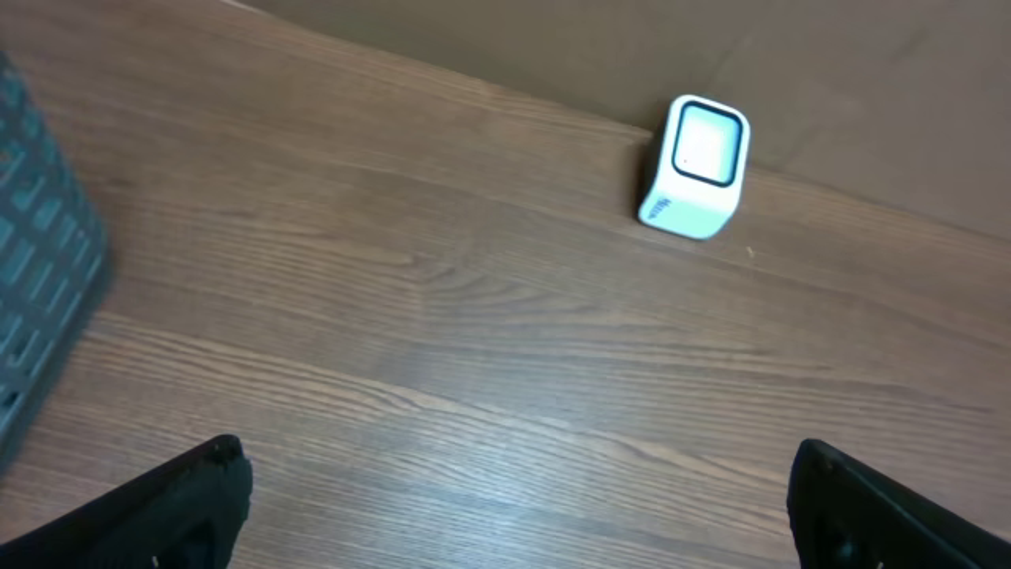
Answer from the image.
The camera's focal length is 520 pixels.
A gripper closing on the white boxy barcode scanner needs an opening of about 9.4 centimeters.
